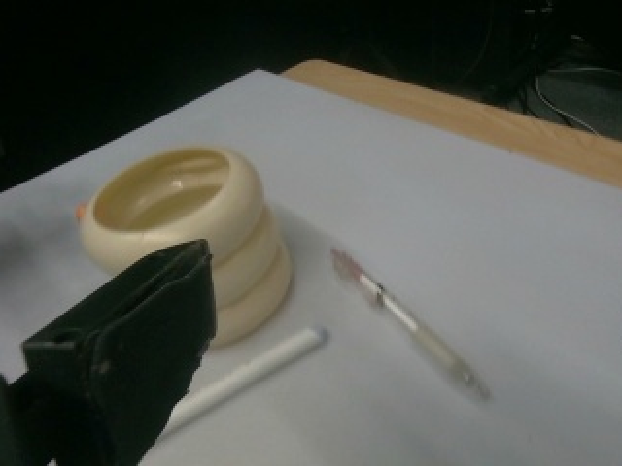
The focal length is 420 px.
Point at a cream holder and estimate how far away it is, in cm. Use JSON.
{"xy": [183, 199], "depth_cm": 29.1}
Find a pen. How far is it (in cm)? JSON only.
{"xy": [449, 362], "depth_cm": 23.6}
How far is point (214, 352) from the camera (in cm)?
27.0
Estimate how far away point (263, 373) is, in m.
0.249
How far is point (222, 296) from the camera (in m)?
0.243
